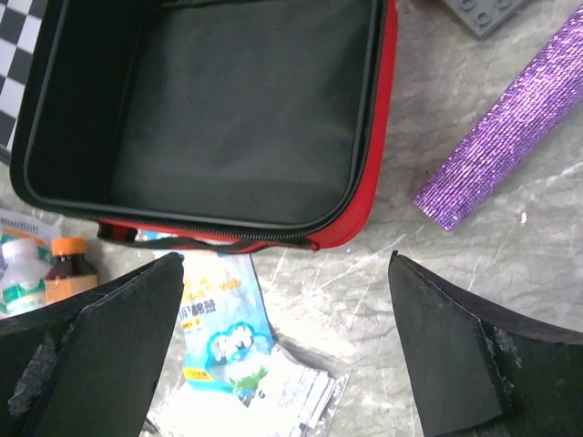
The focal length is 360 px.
Closer to the TCP: the bottle near 71,277 or the purple roll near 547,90? Tell me briefly.
The purple roll is closer.
